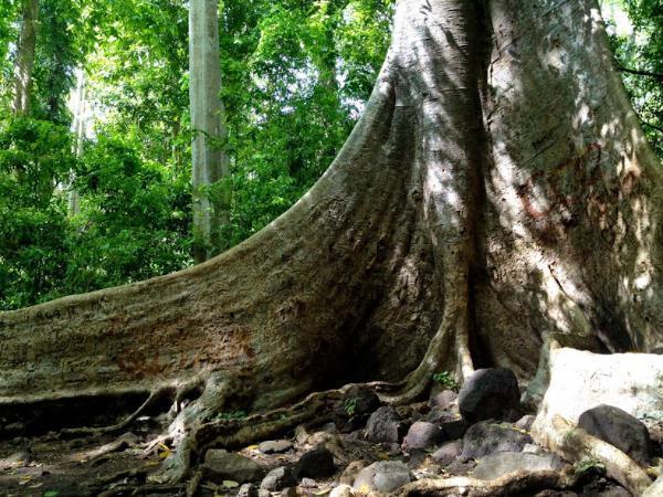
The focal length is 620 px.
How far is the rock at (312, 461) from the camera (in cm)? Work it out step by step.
Opposite edges: (294, 466), (335, 466)
True span: about 20.0 cm
Span in pixels = 335 - 294 = 41 px
Distance from the camera = focal length * true span / span in pixels = 620 * 20.0 / 41 = 302.4 cm
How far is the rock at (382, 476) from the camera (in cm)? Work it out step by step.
Opposite edges: (355, 478), (412, 478)
True span: about 25.2 cm
Span in pixels = 412 - 355 = 57 px
Distance from the camera = focal length * true span / span in pixels = 620 * 25.2 / 57 = 274.1 cm
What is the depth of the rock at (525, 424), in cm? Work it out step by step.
Opposite edges: (514, 426), (535, 416)
True span: about 12.4 cm
Span in pixels = sqrt((535 - 514)^2 + (426 - 416)^2) = 23 px
Distance from the camera = focal length * true span / span in pixels = 620 * 12.4 / 23 = 334.3 cm
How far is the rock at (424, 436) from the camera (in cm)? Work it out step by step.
Opposite edges: (403, 437), (441, 437)
True span: about 20.6 cm
Span in pixels = 441 - 403 = 38 px
Distance from the camera = focal length * true span / span in pixels = 620 * 20.6 / 38 = 336.1 cm
